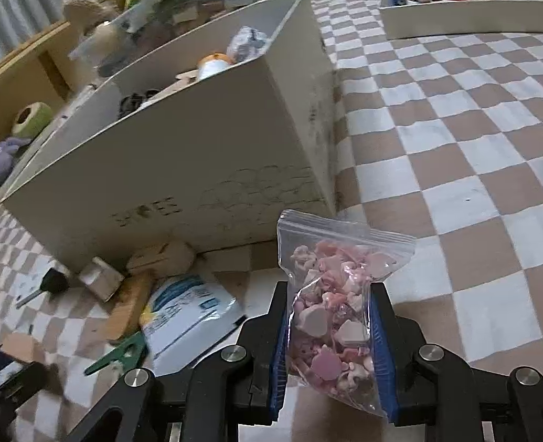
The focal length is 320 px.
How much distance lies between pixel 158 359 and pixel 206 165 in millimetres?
116

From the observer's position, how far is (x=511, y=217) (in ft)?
0.48

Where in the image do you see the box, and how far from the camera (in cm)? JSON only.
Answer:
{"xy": [203, 143], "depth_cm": 16.3}

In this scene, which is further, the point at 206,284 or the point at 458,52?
the point at 458,52

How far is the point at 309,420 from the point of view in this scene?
0.13m

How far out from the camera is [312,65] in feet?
0.76

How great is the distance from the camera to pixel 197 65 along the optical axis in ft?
1.26

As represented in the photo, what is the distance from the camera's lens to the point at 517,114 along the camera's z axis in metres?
0.19

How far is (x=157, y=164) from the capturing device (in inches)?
6.99

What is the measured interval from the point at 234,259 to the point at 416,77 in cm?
25.4

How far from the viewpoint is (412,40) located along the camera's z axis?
360mm

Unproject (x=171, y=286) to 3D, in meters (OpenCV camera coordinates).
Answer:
(-0.071, 0.045, 0.217)

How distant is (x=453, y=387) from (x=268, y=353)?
0.156ft

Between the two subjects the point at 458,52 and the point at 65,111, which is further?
the point at 65,111

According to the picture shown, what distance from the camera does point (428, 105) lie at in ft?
0.80

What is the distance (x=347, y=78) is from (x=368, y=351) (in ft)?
1.03

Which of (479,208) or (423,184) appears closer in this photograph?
(479,208)

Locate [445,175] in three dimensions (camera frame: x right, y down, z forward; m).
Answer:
(0.112, -0.029, 0.187)

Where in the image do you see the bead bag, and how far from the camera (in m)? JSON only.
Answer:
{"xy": [335, 310], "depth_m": 0.117}
